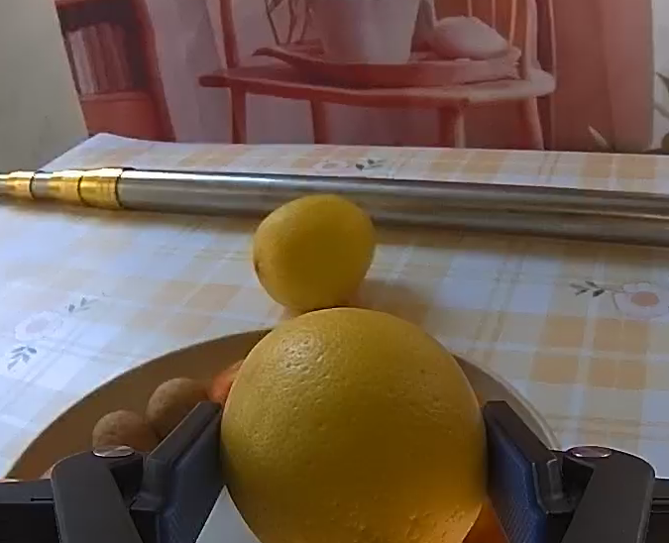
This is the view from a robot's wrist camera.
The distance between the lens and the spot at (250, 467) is 118 mm.
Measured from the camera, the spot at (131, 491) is 98 mm away.
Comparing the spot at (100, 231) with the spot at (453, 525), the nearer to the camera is the spot at (453, 525).
